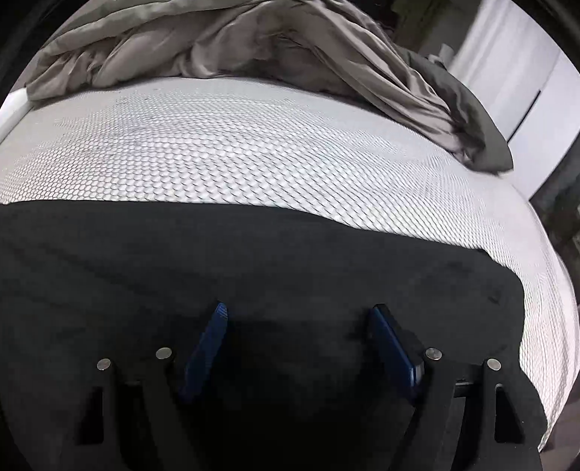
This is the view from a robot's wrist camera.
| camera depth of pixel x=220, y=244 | 13.1 centimetres. |
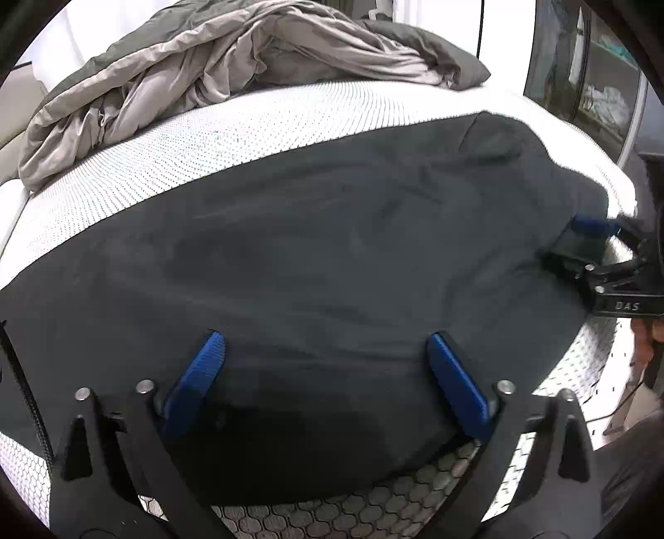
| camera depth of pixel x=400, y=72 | 56.0 centimetres. |
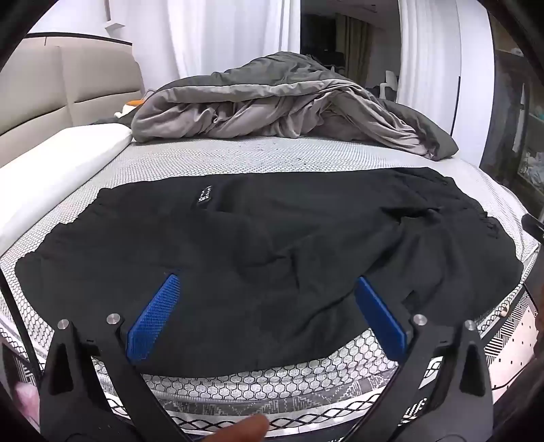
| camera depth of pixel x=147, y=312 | 7.1 centimetres. |
